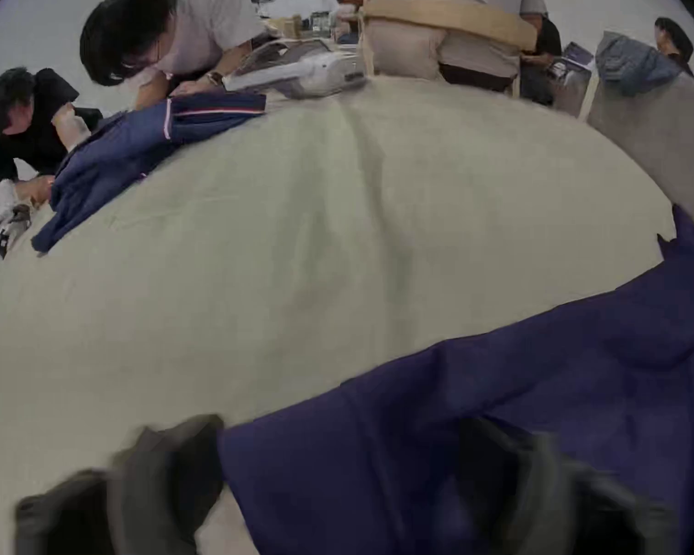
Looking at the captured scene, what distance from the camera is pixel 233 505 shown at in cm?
7.3

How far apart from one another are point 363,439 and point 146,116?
445 millimetres

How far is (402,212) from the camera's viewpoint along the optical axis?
0.170 m

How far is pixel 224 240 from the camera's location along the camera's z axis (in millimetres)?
163

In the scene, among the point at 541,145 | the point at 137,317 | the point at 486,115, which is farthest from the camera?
the point at 486,115

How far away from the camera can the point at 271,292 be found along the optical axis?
0.441ft

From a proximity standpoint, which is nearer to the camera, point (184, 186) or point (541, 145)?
point (184, 186)

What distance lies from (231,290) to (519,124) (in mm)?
488

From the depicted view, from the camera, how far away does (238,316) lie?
12.6 centimetres

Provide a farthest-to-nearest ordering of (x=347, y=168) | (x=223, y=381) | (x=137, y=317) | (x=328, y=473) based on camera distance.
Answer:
(x=347, y=168) → (x=137, y=317) → (x=223, y=381) → (x=328, y=473)

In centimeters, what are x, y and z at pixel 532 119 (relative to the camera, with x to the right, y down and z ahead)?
(36.7, -32.8, 37.7)

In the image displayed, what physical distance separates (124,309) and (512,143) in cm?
42.7

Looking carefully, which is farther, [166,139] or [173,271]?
[166,139]

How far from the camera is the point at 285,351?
0.374ft

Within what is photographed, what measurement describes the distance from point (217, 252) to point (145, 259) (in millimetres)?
69

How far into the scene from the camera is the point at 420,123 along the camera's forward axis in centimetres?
28.6

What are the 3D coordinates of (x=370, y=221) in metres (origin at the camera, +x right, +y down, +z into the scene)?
(0.015, -0.036, 0.165)

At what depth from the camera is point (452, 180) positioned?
7.74 inches

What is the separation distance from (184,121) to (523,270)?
432mm

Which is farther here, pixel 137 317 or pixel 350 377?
pixel 137 317

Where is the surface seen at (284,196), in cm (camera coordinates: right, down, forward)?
(-4.7, -6.2, 18.9)

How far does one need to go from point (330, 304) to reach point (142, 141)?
0.336 meters

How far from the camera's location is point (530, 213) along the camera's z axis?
0.567 feet
